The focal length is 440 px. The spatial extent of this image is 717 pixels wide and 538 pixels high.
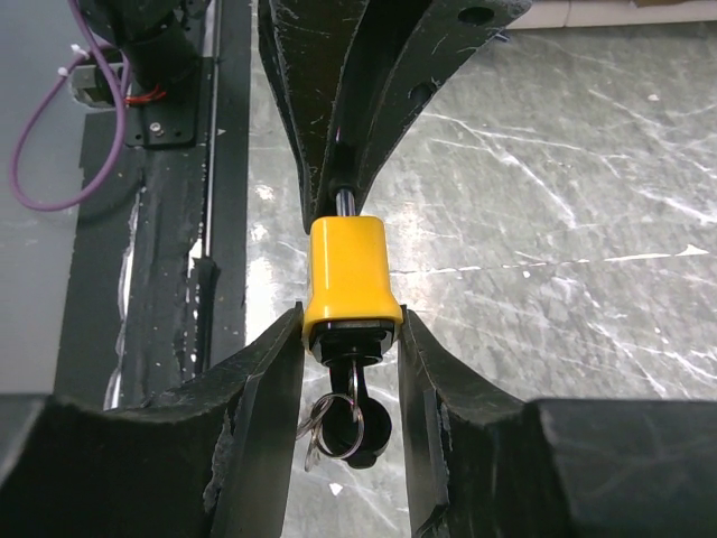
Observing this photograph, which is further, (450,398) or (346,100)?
(346,100)

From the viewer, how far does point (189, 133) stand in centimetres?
44.1

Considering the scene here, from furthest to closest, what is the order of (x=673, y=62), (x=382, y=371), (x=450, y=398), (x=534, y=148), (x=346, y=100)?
(x=673, y=62), (x=534, y=148), (x=382, y=371), (x=346, y=100), (x=450, y=398)

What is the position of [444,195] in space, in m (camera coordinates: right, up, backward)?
(0.075, 0.069, -0.427)

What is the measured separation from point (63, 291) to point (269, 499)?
1.268 ft

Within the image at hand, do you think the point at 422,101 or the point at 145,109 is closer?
the point at 422,101

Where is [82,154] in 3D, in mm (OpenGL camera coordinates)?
(-286, 113, -438)

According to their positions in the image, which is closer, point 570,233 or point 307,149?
point 307,149

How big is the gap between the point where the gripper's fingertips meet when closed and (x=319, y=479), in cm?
24.4

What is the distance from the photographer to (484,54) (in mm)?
487

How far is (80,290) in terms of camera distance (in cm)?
38.9

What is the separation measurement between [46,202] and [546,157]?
0.492 meters

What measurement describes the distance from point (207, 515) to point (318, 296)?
0.066 metres

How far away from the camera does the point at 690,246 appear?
40.9cm

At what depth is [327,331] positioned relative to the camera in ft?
0.398

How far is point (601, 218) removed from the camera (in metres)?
0.419

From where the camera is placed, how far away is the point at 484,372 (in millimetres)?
370

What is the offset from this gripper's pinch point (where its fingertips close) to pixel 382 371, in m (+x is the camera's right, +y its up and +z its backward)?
(0.018, -0.070, -0.220)

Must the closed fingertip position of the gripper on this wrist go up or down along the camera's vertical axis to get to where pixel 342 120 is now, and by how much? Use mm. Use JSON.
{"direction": "up", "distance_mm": 63}

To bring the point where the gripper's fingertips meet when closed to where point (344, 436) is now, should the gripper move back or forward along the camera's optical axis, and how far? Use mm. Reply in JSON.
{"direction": "back", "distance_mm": 19}

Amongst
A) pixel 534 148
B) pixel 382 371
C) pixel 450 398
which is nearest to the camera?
pixel 450 398

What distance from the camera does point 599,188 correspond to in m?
0.430

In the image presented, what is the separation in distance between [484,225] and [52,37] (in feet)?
1.709

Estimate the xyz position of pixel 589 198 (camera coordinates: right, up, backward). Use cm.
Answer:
(21.7, 6.6, -42.6)

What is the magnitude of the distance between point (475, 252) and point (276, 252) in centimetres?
18.4

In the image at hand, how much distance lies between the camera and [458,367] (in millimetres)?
95

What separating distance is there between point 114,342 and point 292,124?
12.87 inches
